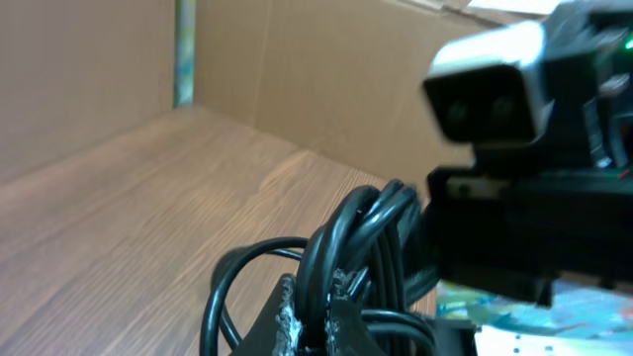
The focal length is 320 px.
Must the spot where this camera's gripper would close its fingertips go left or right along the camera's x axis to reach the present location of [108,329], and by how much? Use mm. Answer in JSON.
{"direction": "left", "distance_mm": 278}

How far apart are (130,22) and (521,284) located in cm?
84.4

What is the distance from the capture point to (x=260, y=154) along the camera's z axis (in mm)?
852

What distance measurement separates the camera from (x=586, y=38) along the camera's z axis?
0.114 metres

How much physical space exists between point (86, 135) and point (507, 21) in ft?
2.998

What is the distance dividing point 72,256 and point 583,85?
0.629 metres

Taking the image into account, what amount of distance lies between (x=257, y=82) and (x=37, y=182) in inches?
21.11

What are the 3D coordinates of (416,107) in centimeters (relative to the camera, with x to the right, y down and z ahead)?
(24.1, -17.3, 77.8)

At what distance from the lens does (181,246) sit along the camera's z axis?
1.838ft

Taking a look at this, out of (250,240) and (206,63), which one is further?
(206,63)

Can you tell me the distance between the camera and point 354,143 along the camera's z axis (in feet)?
2.879

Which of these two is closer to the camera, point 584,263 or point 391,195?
point 391,195

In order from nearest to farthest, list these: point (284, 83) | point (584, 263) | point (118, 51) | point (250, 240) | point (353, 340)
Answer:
point (353, 340) < point (584, 263) < point (250, 240) < point (118, 51) < point (284, 83)

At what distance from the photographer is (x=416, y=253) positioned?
0.175 m

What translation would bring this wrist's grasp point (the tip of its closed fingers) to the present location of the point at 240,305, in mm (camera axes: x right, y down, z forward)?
(-119, 164, 406)

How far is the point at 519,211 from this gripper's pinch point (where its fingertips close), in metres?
0.107

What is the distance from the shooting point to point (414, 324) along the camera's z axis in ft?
0.401

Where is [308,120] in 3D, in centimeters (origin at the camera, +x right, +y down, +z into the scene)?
(-2.6, -16.1, 89.0)

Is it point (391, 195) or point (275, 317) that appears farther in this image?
point (391, 195)

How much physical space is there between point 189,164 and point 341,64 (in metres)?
0.436

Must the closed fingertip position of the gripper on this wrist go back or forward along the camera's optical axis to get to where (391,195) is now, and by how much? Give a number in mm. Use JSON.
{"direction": "forward", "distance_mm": 27}

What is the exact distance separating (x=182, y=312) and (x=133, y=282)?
93 mm

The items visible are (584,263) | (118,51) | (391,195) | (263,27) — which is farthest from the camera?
(263,27)

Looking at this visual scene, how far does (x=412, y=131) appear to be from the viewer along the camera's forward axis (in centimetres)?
80.9

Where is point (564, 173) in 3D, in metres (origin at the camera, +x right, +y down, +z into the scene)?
(0.109, -0.002, 0.141)

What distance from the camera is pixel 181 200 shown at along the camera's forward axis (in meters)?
0.651

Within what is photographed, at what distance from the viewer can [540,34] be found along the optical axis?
116 millimetres
